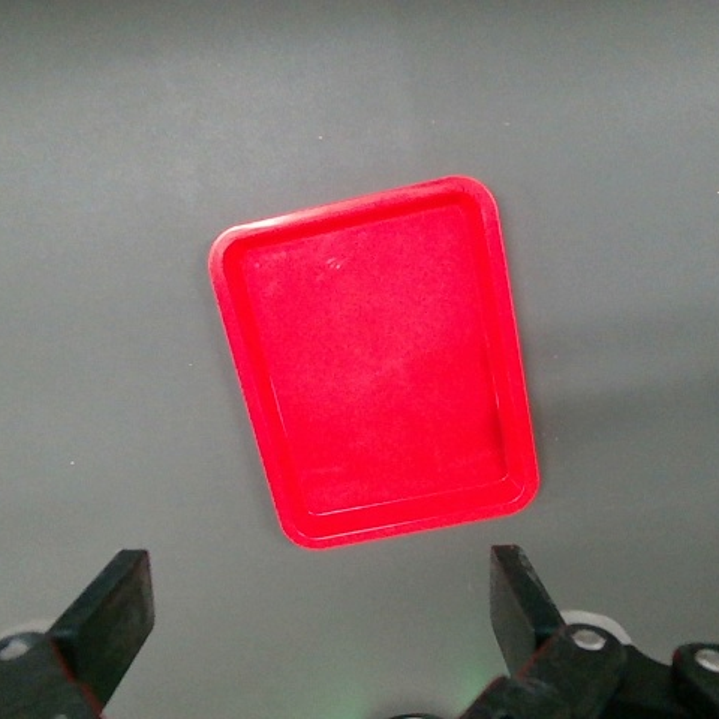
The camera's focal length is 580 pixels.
Sideways adjustment for the red tray at <366, 307>? Use inches. Answer: Right 0.6 inches.
Would the gripper still be short of the red tray at <366, 307> after advancing 8.3 inches in the direction it points? Answer: Yep.
